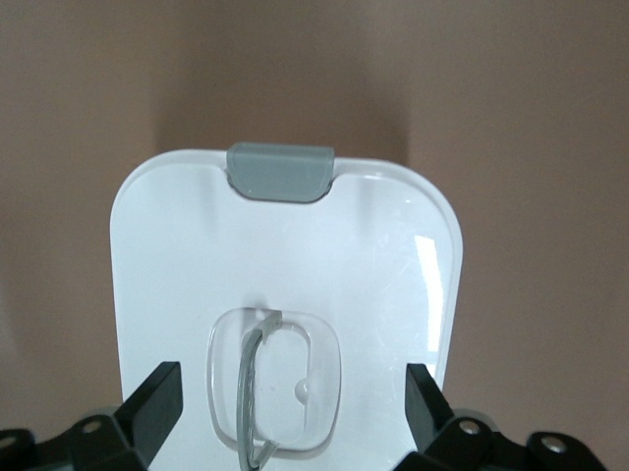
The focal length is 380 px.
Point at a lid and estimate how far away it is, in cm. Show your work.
Pixel: (315, 288)
Edges: (115, 307), (453, 307)
Size in the image = 453 − 115 = 338 px
Actual size ≈ 23.6 cm
Distance from the camera = focal length × actual size / size in the image = 380 × 23.6 / 338 = 26.5 cm
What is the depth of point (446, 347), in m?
0.259
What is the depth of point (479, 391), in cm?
42.7
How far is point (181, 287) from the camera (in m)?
0.262
